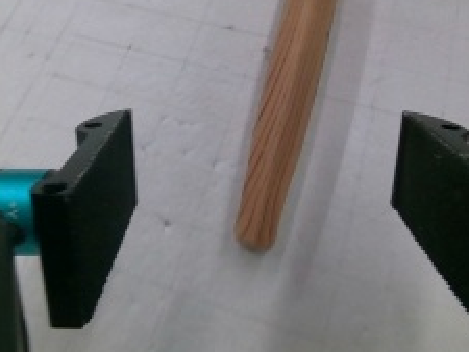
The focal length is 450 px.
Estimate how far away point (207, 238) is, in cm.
14.5
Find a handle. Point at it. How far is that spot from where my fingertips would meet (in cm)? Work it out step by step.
Where the fingertips would meet: at (261, 153), depth ~ 11.4 cm
Handle: at (297, 69), depth ~ 15.0 cm
Ahead = object depth - fingertip depth = 15.0 - 11.4 = 3.6 cm
Right of the fingertips ~ 1.5 cm
Down from the fingertips ~ -2.5 cm
Distance = sqrt(ahead**2 + right**2 + down**2) = sqrt(3.6**2 + 1.5**2 + (-2.5)**2) = 4.6 cm
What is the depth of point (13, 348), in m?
0.05
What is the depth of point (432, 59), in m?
0.17
